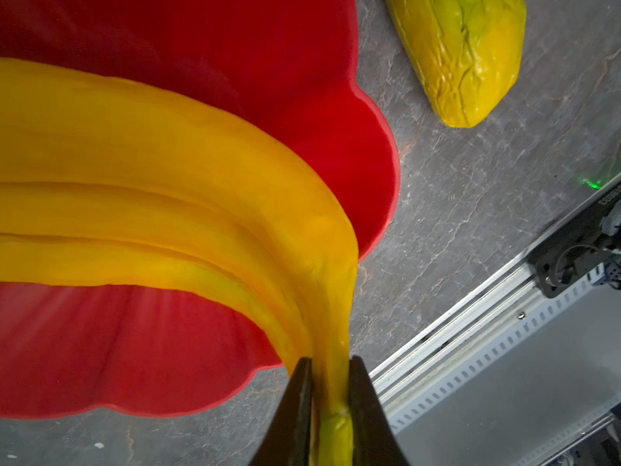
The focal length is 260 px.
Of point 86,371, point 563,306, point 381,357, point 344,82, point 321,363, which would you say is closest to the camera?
point 321,363

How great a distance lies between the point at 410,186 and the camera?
0.631 ft

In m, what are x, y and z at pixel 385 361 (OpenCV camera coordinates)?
(0.081, 0.129, 0.278)

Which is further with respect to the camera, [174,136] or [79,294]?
[79,294]

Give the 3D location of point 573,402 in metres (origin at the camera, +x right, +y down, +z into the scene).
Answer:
(0.442, 0.266, 0.416)

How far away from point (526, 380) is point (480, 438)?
4.99 inches

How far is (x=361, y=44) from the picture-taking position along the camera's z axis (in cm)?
14.5

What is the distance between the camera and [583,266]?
0.250m

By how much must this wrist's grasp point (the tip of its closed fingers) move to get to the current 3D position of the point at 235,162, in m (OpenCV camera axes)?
(-0.033, -0.074, 0.006)

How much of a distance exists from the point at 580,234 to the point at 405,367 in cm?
21.3

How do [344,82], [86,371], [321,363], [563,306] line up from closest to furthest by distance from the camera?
[321,363] → [344,82] → [86,371] → [563,306]

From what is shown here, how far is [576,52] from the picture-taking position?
16.8cm

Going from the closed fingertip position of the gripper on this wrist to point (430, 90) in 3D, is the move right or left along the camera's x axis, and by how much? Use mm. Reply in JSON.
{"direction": "right", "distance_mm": 65}

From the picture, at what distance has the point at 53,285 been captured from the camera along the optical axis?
0.155 meters

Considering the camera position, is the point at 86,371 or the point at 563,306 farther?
the point at 563,306

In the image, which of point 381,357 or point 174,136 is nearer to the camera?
point 174,136

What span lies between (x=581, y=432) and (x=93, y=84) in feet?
2.722

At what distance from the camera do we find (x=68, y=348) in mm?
165

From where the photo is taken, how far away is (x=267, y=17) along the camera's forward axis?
117 mm

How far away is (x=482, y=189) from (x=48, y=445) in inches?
16.62

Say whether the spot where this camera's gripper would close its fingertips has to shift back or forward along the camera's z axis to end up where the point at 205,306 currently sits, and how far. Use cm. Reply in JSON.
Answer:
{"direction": "forward", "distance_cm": 9.7}

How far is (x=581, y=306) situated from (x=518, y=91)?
0.944 feet

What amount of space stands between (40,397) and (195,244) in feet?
0.410

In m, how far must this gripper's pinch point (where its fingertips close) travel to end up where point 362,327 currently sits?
0.165

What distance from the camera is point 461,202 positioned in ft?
0.677

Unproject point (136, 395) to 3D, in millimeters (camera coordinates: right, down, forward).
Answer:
(-106, 93, 168)

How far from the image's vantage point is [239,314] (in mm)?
188
